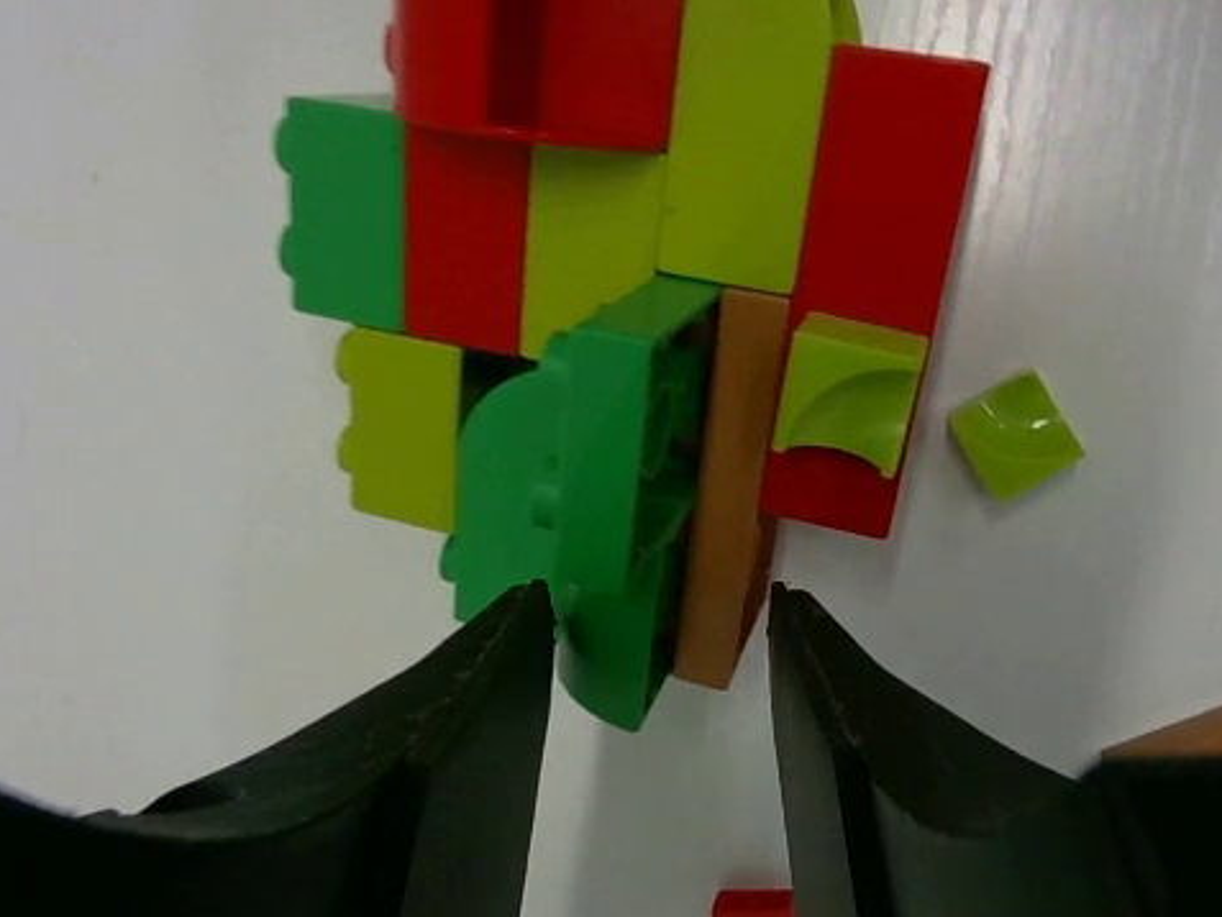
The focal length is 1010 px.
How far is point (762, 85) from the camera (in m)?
0.12
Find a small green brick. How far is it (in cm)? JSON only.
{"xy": [1013, 436], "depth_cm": 16.1}
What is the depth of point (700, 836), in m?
0.20
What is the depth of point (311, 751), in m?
0.09
